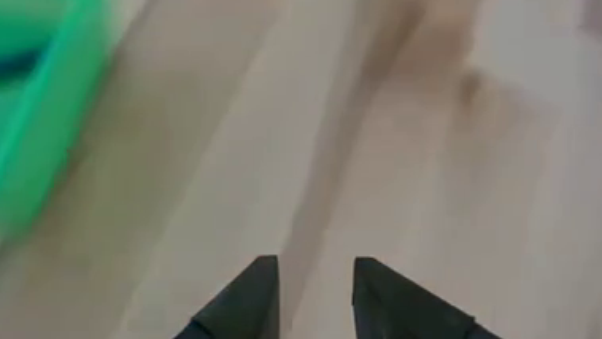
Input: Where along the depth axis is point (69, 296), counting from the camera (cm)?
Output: I'd say 17.7 centimetres.
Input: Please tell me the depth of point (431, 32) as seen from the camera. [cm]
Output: 24.0 centimetres or so.
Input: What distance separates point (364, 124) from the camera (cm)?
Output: The camera is 21.7 centimetres from point (364, 124).
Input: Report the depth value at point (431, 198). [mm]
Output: Somewhere near 207 millimetres.
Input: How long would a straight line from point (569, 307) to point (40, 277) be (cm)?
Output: It comes to 19.5 centimetres.
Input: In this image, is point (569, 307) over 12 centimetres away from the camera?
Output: Yes
